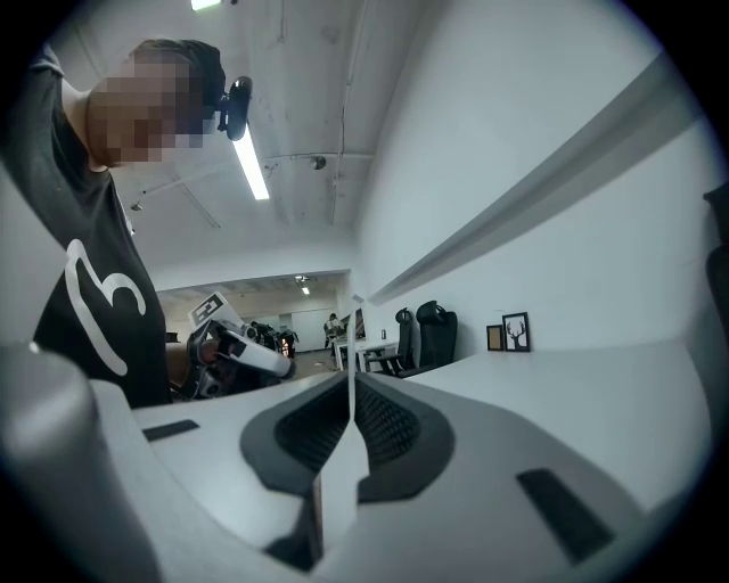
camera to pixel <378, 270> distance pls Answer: Close to 223.8 centimeters.
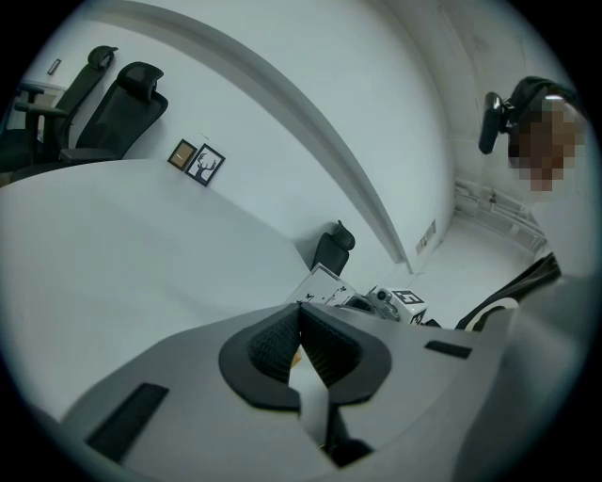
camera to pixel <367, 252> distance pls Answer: Close to 150.1 centimeters.
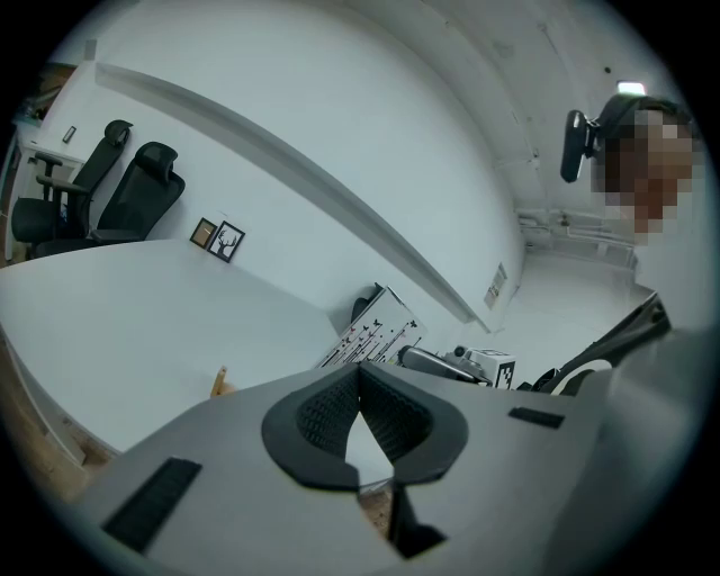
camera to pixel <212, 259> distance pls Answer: Close to 72.2 centimeters.
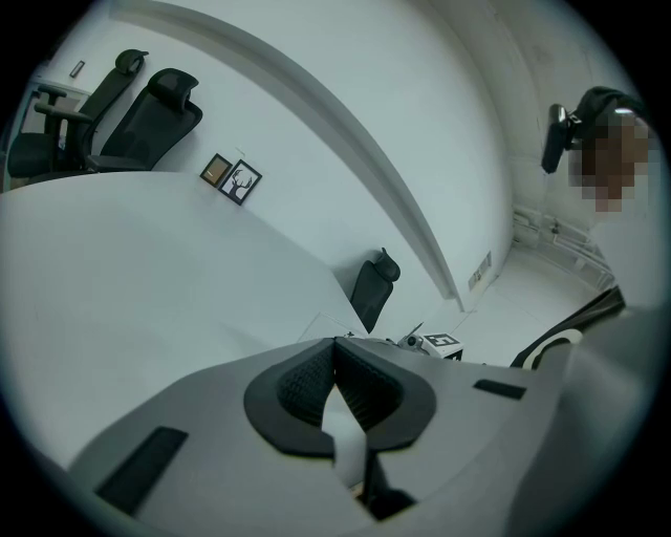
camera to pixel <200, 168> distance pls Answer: Close to 59.2 centimeters.
